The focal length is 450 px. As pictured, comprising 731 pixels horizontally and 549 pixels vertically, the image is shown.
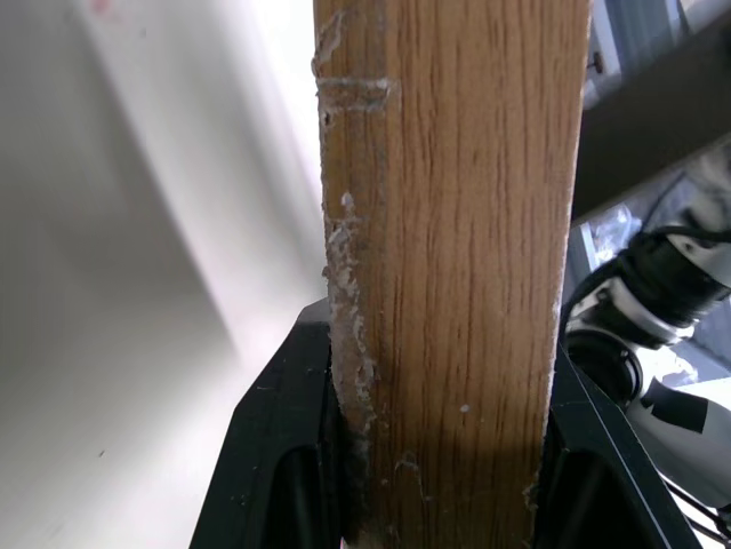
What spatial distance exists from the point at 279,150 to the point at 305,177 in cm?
3.2

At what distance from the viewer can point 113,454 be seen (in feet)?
0.382

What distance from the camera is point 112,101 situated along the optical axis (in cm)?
15.0

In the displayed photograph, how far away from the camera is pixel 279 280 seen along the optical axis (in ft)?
0.737

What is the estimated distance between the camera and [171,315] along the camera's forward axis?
5.93 inches

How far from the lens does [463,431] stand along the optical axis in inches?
2.42

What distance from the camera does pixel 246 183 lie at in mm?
219

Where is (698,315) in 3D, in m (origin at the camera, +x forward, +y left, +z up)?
(0.295, -0.221, -0.026)

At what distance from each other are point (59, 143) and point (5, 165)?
21 millimetres

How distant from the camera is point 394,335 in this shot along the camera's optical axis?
0.195ft

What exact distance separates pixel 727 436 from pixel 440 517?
0.361 meters

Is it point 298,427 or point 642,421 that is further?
point 642,421

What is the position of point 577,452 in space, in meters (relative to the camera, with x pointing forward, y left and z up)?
(0.060, -0.029, -0.024)

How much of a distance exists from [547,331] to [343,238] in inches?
1.17

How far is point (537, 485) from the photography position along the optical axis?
0.064 meters

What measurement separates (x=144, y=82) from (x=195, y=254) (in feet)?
0.221

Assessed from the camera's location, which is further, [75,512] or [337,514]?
[75,512]

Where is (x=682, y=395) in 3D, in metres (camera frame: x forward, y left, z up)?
(0.332, -0.236, -0.089)

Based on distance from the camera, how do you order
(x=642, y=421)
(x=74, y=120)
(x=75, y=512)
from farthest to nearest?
(x=642, y=421), (x=74, y=120), (x=75, y=512)

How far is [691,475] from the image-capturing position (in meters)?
0.324

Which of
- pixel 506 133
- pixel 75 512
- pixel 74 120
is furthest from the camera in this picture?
pixel 74 120

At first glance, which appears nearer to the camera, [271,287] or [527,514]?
[527,514]

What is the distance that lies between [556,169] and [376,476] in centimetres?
4.8
